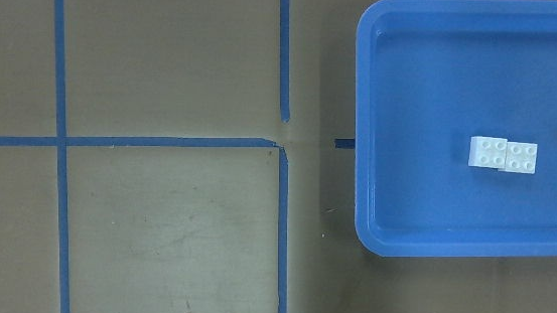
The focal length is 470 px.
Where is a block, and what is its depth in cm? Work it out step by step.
Location: (488, 152)
Edges: (470, 150), (505, 154)
Size in the image = √((505 - 470)² + (154 - 150)²) = 35 px
Real size ≈ 3.7 cm
Distance = focal length × real size / size in the image = 470 × 3.7 / 35 = 49.7 cm
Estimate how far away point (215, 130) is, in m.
0.510
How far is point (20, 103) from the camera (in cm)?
50.4
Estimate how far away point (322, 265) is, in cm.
52.1
